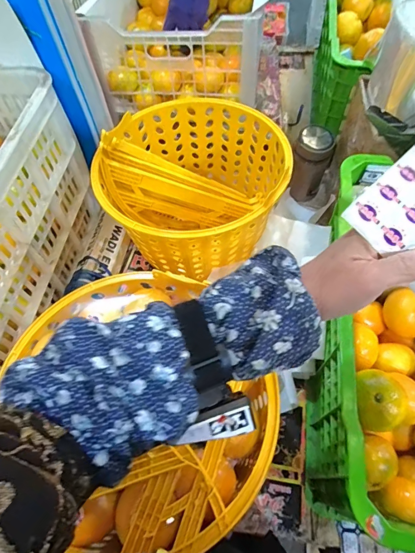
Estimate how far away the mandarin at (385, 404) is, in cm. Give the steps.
Endpoints: (380, 370), (380, 432)
Physical size ≈ 7.4 cm
Size in pixels = 432 − 370 = 62 px
Focal length ≈ 360 px
Depth = focal length × physical size / size in pixels = 360 × 7.4 / 62 = 43.0 cm
